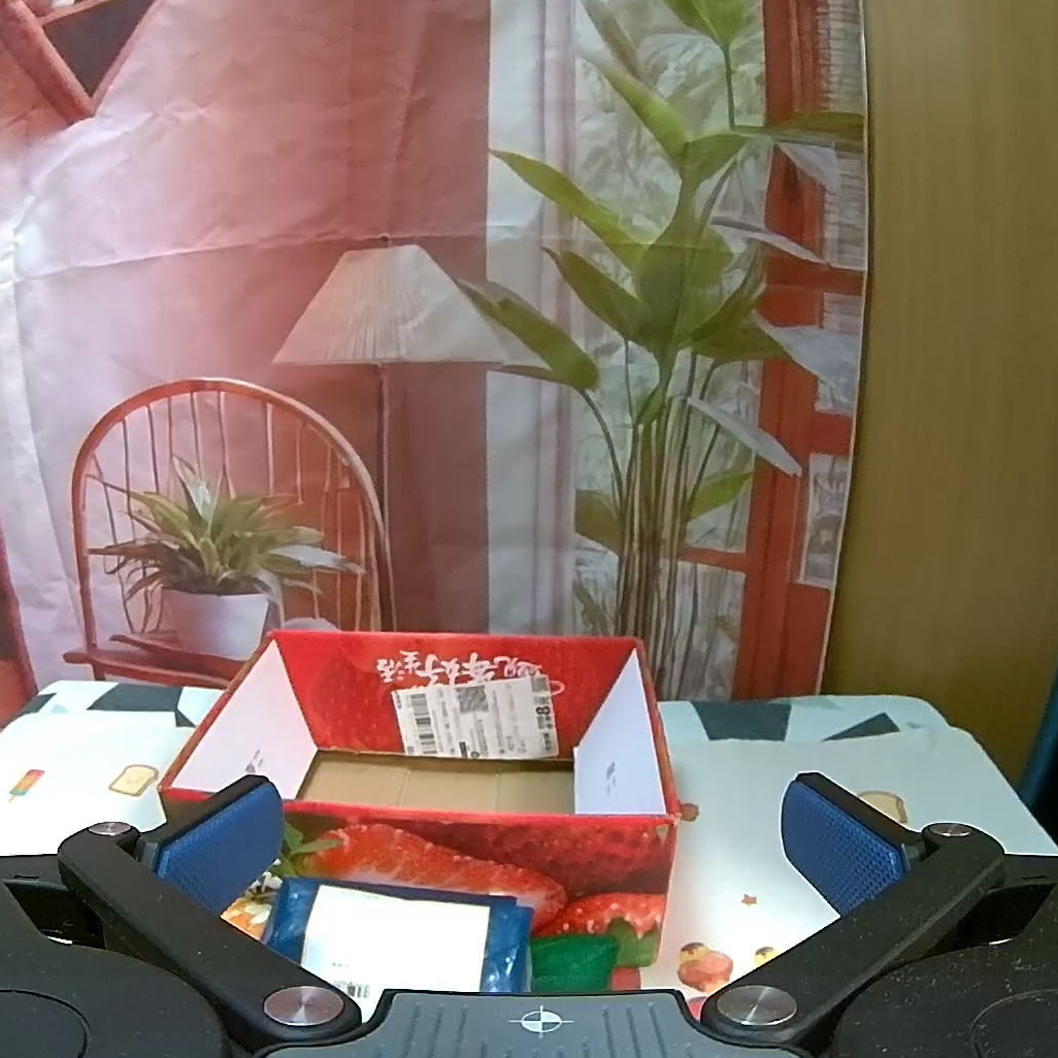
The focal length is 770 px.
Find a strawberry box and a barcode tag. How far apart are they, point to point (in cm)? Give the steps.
Strawberry box: pixel (422, 760), depth ~ 66.9 cm
Barcode tag: pixel (502, 718), depth ~ 64.2 cm
Difference across the image ~ 8.5 cm
Depth difference = 66.9 - 64.2 = 2.7 cm
Distance = sqrt(difference across the image**2 + depth difference**2) = sqrt(8.5**2 + 2.7**2) = 8.9 cm
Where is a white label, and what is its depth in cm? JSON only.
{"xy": [370, 946], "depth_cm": 34.1}
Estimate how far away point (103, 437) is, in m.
0.81
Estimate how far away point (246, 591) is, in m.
0.87
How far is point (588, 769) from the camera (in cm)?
59.6
